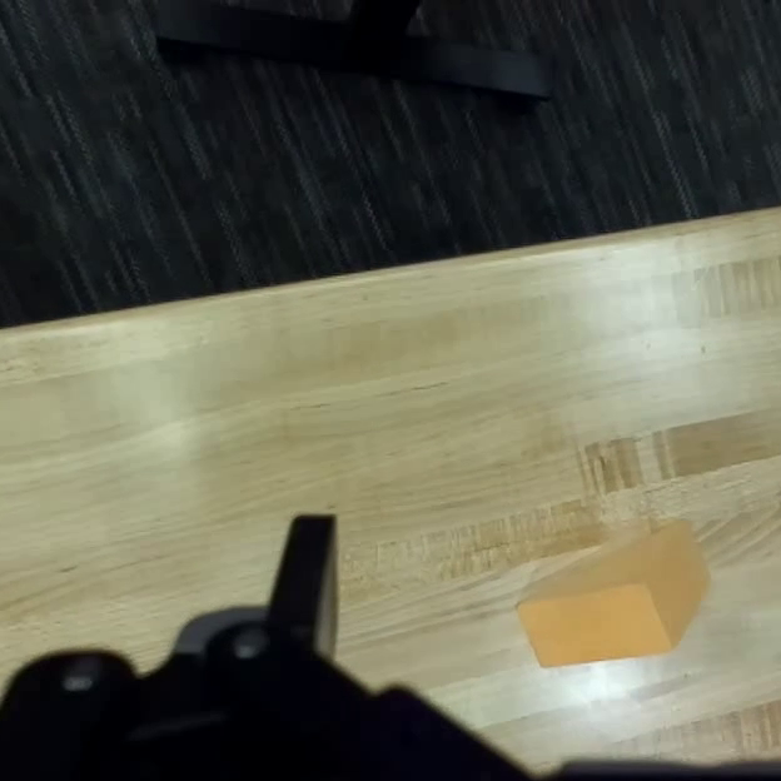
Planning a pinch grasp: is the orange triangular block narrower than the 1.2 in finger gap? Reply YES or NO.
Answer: NO.
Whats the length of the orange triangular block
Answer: Around 4.0 in long.
